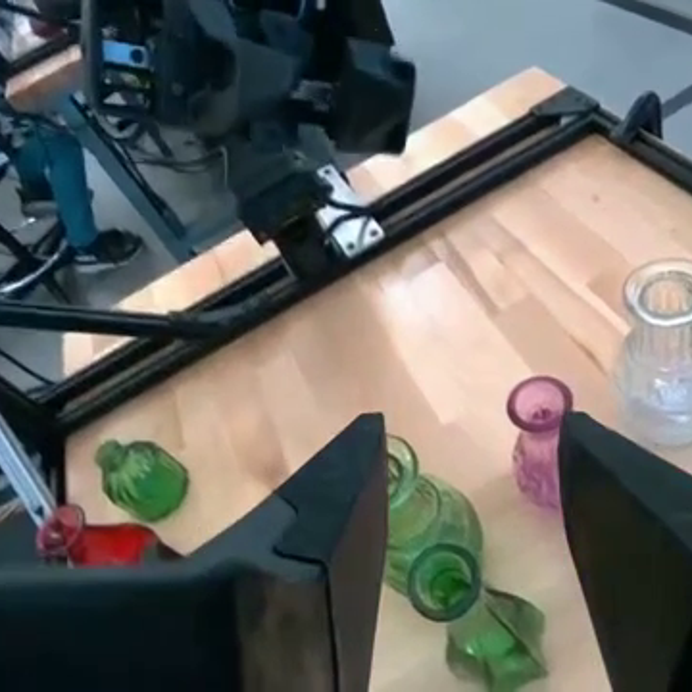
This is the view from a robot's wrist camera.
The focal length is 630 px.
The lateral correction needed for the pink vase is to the right.
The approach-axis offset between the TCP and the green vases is 194 millimetres.
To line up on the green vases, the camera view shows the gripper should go down.
